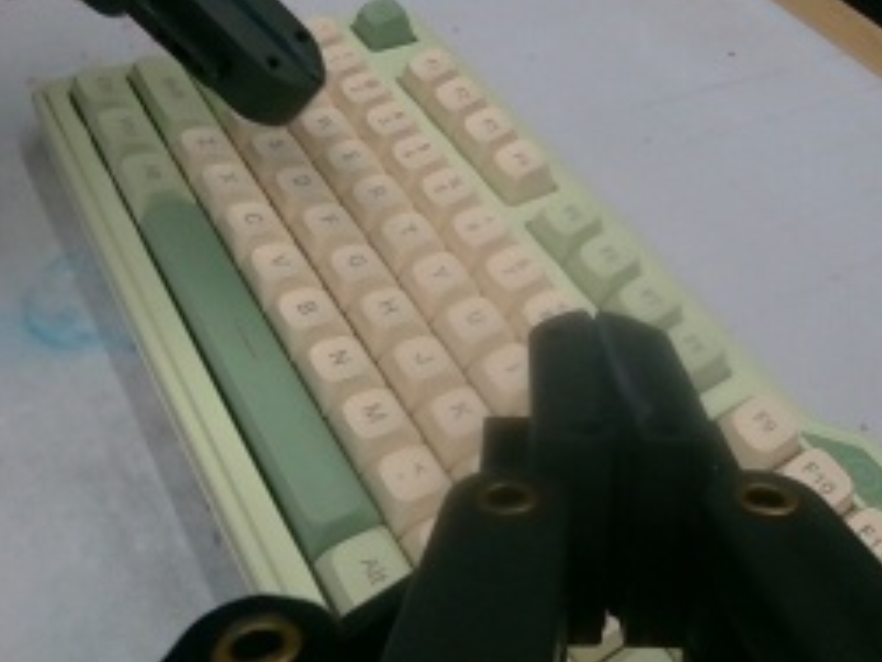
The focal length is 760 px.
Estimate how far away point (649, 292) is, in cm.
21.7
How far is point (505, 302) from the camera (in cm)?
21.5
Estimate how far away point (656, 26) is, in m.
0.40
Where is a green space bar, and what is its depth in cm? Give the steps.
Position in the image: (313, 481)
Edge pixels: (221, 388), (286, 354)
Span in pixels = √((286 - 221)² + (388 - 354)²) = 73 px
True span ≈ 1.8 cm
Depth = focal length × true span / span in pixels = 760 × 1.8 / 73 = 18.7 cm
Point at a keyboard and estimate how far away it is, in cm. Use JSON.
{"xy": [344, 250], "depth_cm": 21.6}
